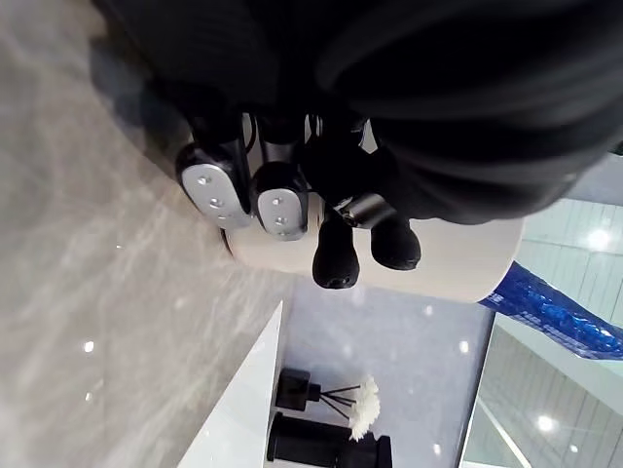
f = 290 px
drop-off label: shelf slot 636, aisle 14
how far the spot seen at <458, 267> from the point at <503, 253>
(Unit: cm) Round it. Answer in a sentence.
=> Measured point to point, the spot seen at <458, 267> and the point at <503, 253> are 2 cm apart.
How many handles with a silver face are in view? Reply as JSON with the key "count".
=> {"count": 2}
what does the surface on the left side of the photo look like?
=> Shiny grey-beige, marble-like
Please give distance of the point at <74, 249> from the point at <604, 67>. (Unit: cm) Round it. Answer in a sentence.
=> The distance of the point at <74, 249> from the point at <604, 67> is about 10 cm.
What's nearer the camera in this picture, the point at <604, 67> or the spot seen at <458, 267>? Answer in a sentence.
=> The nearer to the camera, of the point at <604, 67> and the spot seen at <458, 267>, is the point at <604, 67>.
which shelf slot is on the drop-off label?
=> Slot 636
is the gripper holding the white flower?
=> No, the white flower is off in the background, away from the gripper.
